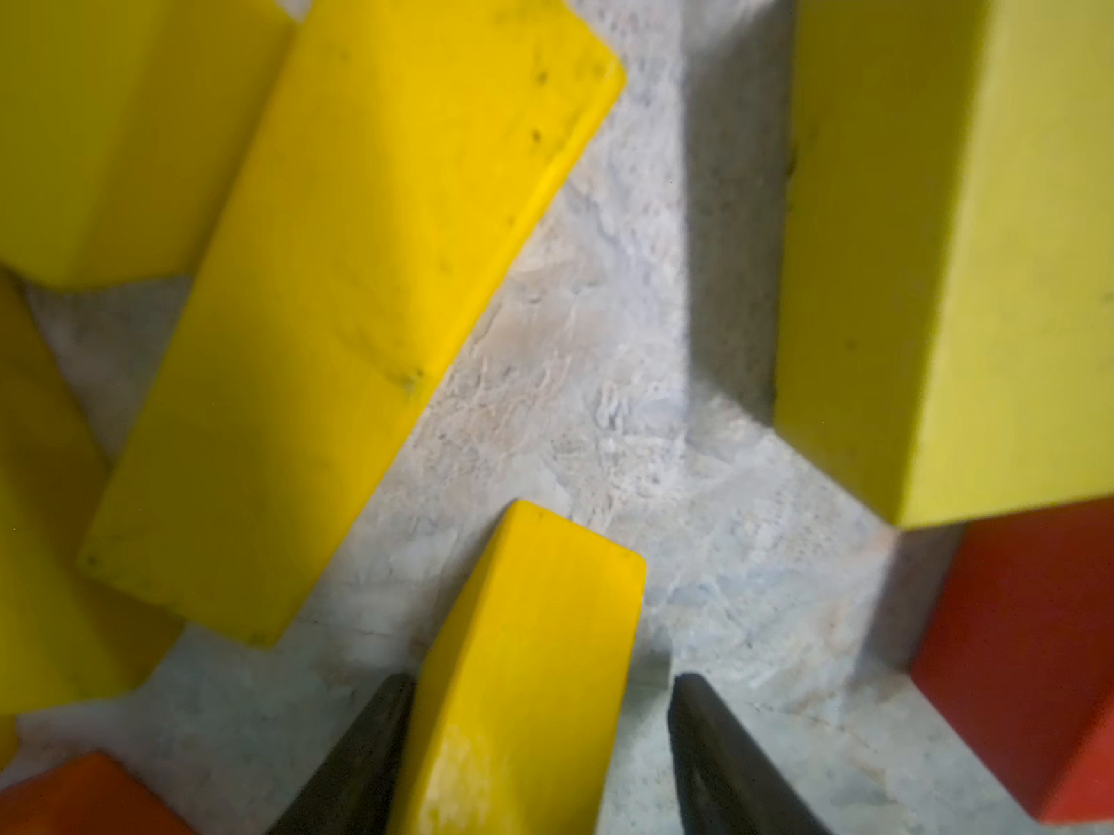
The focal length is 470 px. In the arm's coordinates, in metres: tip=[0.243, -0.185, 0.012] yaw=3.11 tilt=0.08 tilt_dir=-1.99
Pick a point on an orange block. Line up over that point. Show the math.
Orange block: pixel (85, 798)
Going straight down, the gripper lands at: (543, 669)
Error right in the picture ≈ -0.090 m
Error up in the picture ≈ -0.015 m
Picture right, in the arm's axes = (cos(yaw), sin(yaw)) = (cos(3.11), sin(3.11)) = (-1.000, 0.032)
Picture up, in the arm's axes = (-sin(yaw), cos(yaw)) = (-0.032, -1.000)
Move = error right × picture right + error up × picture up = -0.090 × (-1.000, 0.032) + (-0.015) × (-0.032, -1.000) = (0.090, 0.012) m
Target = tip + move = (0.243, -0.185) + (0.090, 0.012) = (0.333, -0.173) m
Distance to move = √(0.090² + 0.012²) = 0.091 m
Already lined up (within 0.02 m)? 0.091 ≥ 0.02, so no
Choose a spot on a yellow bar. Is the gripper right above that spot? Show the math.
Yellow bar: pixel (437, 108)
Going straight down, the gripper lands at: (543, 669)
Error right in the picture ≈ -0.012 m
Error up in the picture ≈ 0.093 m
Picture right, in the arm's axes = (cos(yaw), sin(yaw)) = (cos(3.11), sin(3.11)) = (-1.000, 0.032)
Picture up, in the arm's axes = (-sin(yaw), cos(yaw)) = (-0.032, -1.000)
Move = error right × picture right + error up × picture up = -0.012 × (-1.000, 0.032) + 0.093 × (-0.032, -1.000) = (0.009, -0.093) m
Target = tip + move = (0.243, -0.185) + (0.009, -0.093) = (0.252, -0.278) m
Distance to move = √(0.009² + (-0.093)²) = 0.093 m
Lined up (within 0.02 m)? 0.093 ≥ 0.02, so no
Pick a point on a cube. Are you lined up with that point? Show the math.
Cube: pixel (1069, 656)
Going straight down, the gripper lands at: (543, 669)
Error right in the picture ≈ 0.088 m
Error up in the picture ≈ 0.019 m
Picture right, in the arm's axes = (cos(yaw), sin(yaw)) = (cos(3.11), sin(3.11)) = (-1.000, 0.032)
Picture up, in the arm's axes = (-sin(yaw), cos(yaw)) = (-0.032, -1.000)
Move = error right × picture right + error up × picture up = 0.088 × (-1.000, 0.032) + 0.019 × (-0.032, -1.000) = (-0.089, -0.016) m
Target = tip + move = (0.243, -0.185) + (-0.089, -0.016) = (0.154, -0.201) m
Distance to move = √((-0.089)² + (-0.016)²) = 0.090 m
Lined up (within 0.02 m)? 0.090 ≥ 0.02, so no
